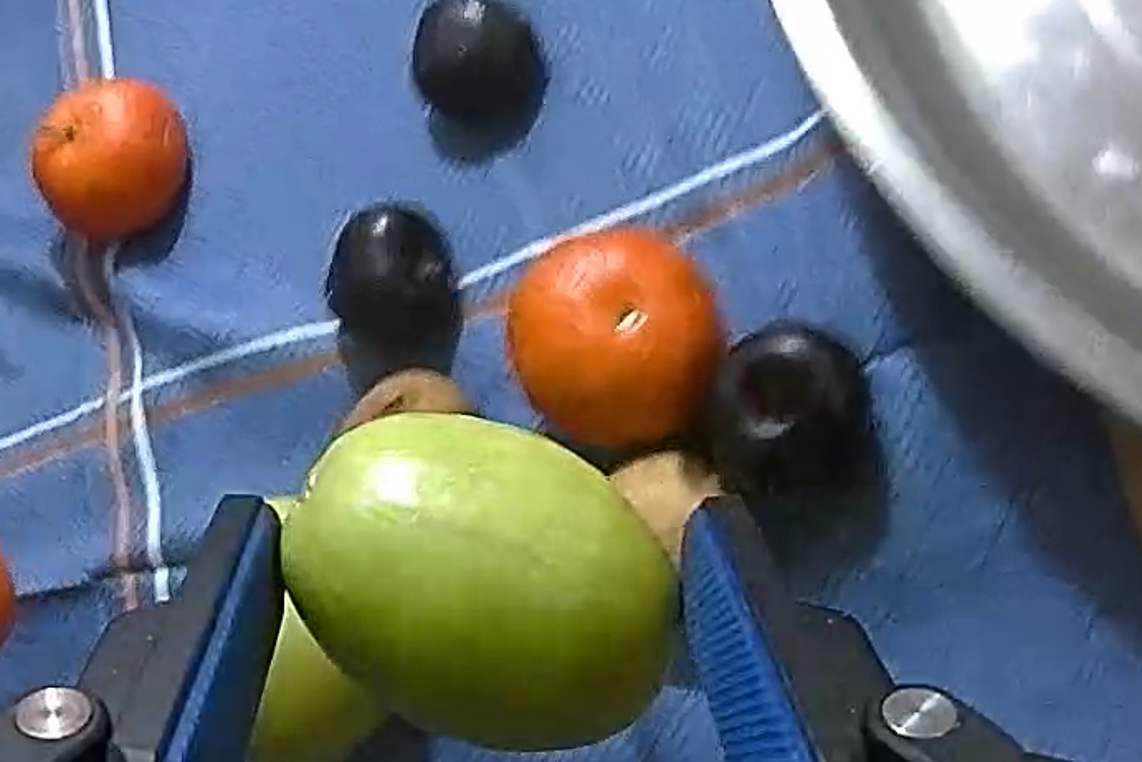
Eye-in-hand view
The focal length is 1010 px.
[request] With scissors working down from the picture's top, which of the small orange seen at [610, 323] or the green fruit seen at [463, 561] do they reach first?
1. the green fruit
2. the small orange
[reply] 2
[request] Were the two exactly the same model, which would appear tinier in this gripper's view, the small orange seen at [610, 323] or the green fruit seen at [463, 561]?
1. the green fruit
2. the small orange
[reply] 2
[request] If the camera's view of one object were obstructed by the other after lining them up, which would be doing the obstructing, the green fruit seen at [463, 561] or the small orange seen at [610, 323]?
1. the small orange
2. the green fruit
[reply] 2
